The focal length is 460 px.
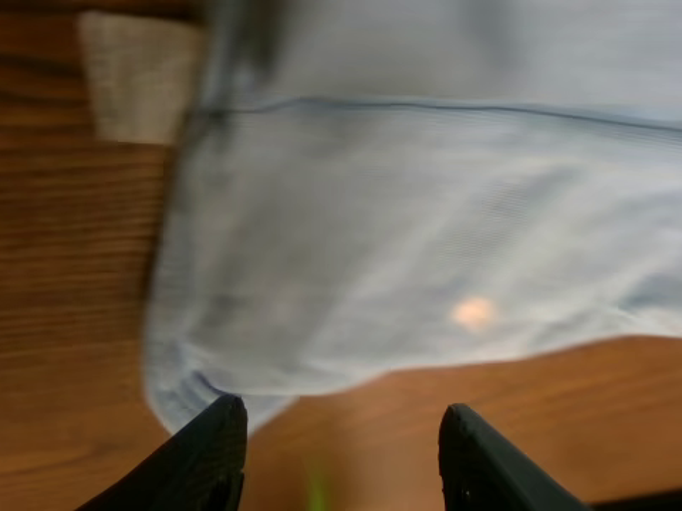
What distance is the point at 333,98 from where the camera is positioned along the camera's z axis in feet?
0.341

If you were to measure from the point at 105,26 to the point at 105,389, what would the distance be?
0.126m

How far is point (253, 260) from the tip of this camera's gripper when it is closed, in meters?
0.057

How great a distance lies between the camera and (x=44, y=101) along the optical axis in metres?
0.096

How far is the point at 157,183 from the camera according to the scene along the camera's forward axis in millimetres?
113

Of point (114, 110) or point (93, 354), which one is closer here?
point (114, 110)

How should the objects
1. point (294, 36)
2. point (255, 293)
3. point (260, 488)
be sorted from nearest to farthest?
1. point (294, 36)
2. point (255, 293)
3. point (260, 488)

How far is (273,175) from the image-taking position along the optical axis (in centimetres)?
11.6

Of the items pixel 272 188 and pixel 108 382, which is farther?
pixel 108 382

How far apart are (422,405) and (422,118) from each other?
0.143 meters

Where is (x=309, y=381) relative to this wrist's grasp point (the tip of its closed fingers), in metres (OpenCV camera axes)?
(-0.012, 0.012, 0.073)

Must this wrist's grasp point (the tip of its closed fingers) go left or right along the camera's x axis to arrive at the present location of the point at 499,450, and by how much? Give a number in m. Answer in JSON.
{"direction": "right", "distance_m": 0.024}

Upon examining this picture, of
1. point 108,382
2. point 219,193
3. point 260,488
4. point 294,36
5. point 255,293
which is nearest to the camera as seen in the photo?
point 294,36

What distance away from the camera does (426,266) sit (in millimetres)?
145

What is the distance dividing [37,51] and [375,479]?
0.251 metres

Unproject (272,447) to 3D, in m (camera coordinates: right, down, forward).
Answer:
(-0.032, 0.090, 0.216)

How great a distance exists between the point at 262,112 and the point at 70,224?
0.190ft

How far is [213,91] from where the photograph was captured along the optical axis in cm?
10.0

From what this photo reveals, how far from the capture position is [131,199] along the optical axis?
0.115m

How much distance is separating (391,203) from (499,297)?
59mm

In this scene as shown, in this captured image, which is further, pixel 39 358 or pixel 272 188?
pixel 39 358

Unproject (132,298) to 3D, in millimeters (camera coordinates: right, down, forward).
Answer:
(-62, 13, 137)

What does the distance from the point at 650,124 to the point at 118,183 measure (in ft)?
0.453

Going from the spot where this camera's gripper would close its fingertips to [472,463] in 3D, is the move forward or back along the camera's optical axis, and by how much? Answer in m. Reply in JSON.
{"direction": "back", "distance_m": 0.022}

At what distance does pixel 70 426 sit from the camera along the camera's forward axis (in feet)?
0.580

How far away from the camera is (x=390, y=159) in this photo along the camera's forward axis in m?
0.117

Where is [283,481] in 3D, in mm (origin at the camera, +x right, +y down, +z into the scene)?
(-31, 120, 244)
